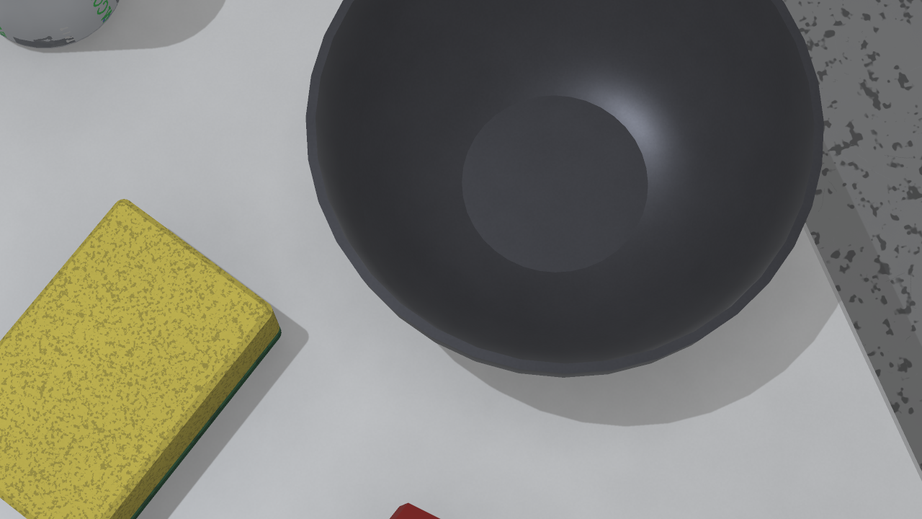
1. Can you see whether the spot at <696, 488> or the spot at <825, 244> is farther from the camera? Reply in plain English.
The more distant is the spot at <825, 244>.
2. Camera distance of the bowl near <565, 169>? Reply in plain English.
I'd estimate 24.1 in.
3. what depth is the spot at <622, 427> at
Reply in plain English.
Depth: 23.3 in.
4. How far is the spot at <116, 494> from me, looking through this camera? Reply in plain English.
About 21.8 in from the camera.
